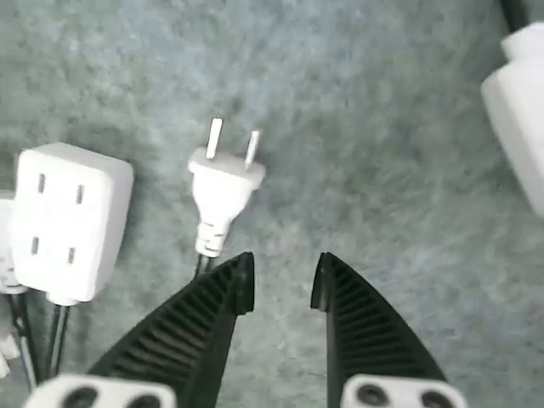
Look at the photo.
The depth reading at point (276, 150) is 0.143 m.
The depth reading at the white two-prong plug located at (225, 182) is 0.137 m.
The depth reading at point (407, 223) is 0.149 m.
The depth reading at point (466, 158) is 0.141 m.
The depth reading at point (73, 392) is 0.071 m.
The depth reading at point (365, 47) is 0.131 m.
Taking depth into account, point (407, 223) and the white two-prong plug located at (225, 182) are 0.072 m apart.
